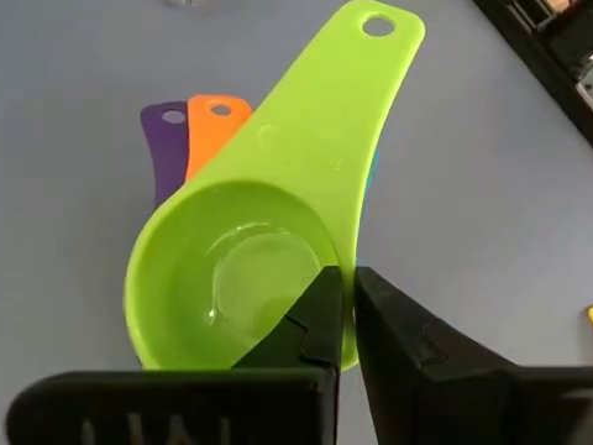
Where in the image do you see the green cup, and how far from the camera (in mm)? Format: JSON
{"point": [239, 283], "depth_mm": 131}
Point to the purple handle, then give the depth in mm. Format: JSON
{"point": [166, 140], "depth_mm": 173}
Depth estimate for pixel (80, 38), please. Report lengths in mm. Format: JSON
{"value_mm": 227}
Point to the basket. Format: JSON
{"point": null}
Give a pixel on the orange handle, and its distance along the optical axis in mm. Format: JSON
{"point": [218, 130], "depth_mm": 168}
